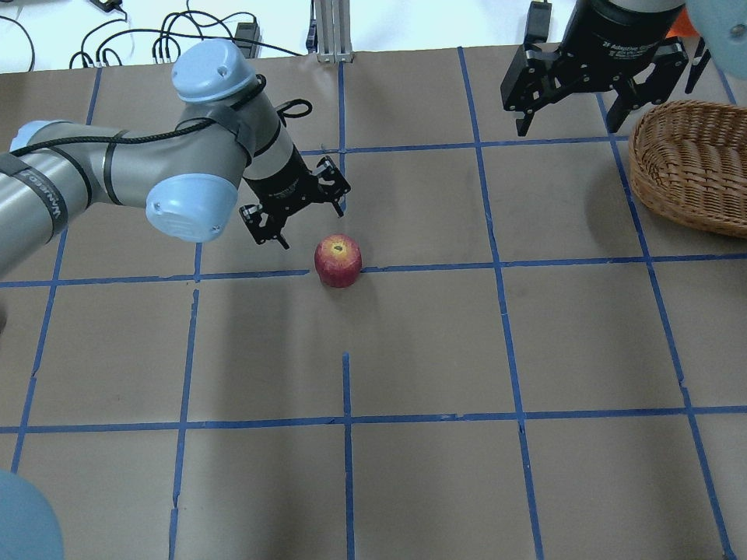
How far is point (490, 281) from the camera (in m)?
0.863
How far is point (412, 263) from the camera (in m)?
0.880
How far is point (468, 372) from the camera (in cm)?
80.2
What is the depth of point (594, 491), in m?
0.731
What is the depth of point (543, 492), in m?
0.734
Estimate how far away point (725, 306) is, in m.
0.827
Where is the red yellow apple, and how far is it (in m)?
(338, 257), 0.830 m
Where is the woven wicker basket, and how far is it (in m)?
(739, 171), 0.900 m
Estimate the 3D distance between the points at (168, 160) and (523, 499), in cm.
61.7
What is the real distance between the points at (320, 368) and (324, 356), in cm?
1.9
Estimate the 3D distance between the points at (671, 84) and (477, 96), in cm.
56.1
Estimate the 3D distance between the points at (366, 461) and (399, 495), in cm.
6.3
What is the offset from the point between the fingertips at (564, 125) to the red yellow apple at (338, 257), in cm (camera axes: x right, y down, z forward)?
-23.3, 12.6, 26.4
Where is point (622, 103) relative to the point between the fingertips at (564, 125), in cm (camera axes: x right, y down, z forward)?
4.2, -1.2, -3.3
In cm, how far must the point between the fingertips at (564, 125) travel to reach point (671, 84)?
10.0
